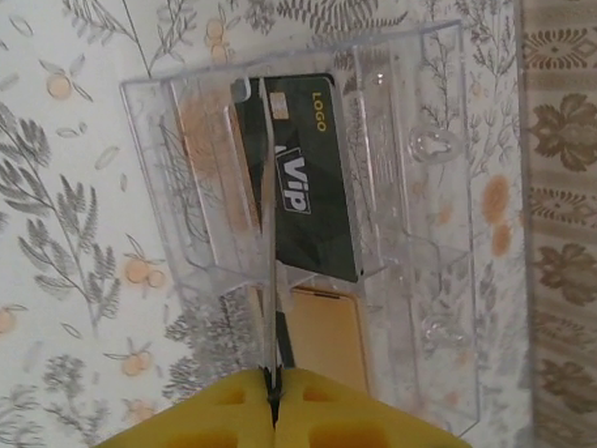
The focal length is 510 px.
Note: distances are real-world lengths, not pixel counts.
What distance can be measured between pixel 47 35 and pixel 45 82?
0.02m

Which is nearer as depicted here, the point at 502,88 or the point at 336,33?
the point at 336,33

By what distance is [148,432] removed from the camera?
0.07 metres

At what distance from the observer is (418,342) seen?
0.40 m

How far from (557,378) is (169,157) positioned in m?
0.52

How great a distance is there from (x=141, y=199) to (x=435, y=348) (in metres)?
0.28

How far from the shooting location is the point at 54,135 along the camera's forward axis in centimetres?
20.0

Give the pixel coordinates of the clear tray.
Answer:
(430, 190)

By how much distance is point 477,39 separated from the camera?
0.36 m

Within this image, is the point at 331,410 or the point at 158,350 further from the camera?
the point at 158,350

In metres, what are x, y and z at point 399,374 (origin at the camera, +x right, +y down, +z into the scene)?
(0.075, 0.113, 0.394)

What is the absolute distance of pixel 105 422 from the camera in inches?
9.64

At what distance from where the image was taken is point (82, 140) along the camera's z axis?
20.8cm

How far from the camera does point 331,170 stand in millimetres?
204

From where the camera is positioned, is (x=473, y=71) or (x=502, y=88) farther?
(x=502, y=88)

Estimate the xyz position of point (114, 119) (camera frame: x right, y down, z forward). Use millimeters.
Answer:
(-80, -45, 215)

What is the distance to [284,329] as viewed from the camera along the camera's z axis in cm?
24.6

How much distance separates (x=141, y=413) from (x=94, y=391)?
1.22 inches
